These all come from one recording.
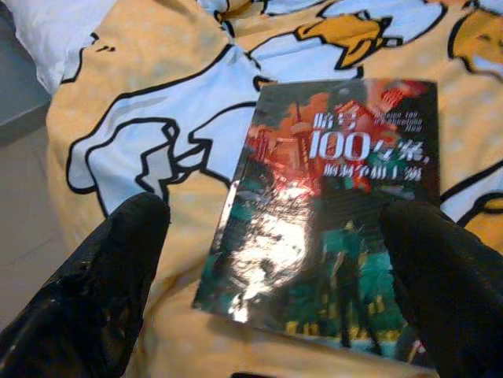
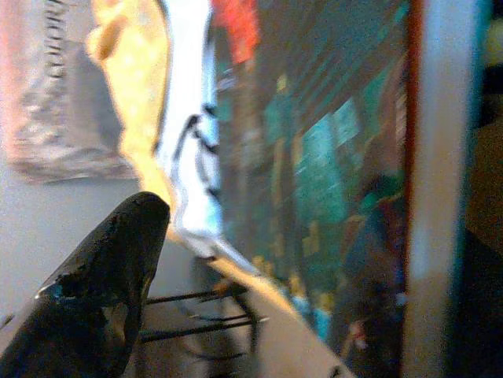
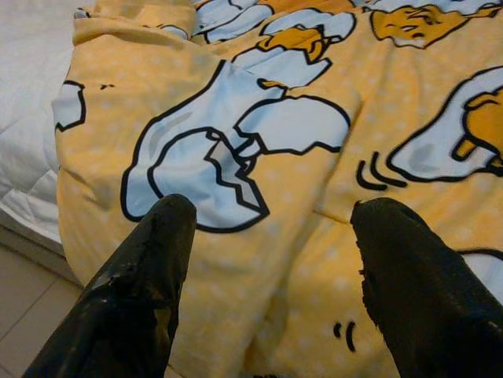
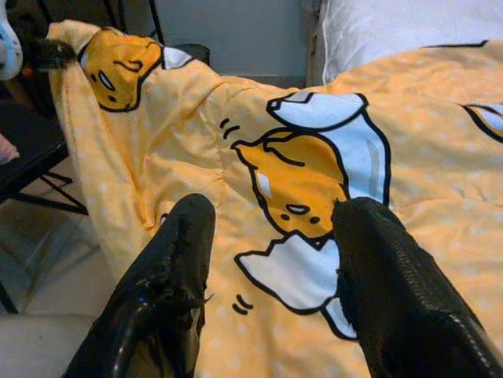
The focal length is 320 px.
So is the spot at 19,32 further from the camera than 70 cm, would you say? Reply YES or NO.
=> NO
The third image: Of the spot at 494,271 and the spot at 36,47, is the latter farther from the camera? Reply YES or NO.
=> YES
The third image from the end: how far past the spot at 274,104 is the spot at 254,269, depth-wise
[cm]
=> Something like 5.2 cm.
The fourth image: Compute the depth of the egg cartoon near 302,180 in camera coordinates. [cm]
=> That's 35.6 cm.
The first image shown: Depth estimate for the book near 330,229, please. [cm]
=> Estimated at 20.3 cm.
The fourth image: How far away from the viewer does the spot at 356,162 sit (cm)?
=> About 33.6 cm from the camera.
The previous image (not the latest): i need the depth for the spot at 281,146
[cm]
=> It's about 30.4 cm away.
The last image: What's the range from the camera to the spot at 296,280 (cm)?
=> Estimated at 30.7 cm.
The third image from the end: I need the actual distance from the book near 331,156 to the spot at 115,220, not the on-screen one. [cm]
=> About 5.9 cm, straight-line.
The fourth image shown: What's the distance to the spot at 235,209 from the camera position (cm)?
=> Around 37.9 cm.
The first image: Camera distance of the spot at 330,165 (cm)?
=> About 22.7 cm.
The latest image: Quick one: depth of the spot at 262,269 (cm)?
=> 32.7 cm or so.
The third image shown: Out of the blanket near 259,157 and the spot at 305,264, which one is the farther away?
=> Farther: the blanket near 259,157
